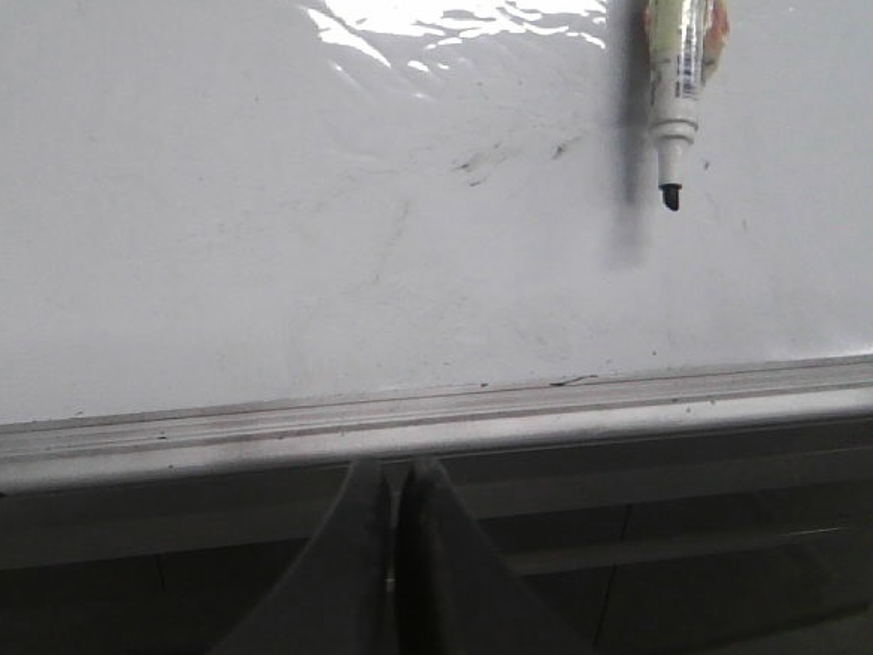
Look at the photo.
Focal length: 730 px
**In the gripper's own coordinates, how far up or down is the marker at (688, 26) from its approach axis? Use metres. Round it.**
Move 0.07 m up.

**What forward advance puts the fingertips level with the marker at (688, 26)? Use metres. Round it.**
Something like 0.15 m.

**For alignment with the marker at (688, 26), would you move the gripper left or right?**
From what I can see, right.

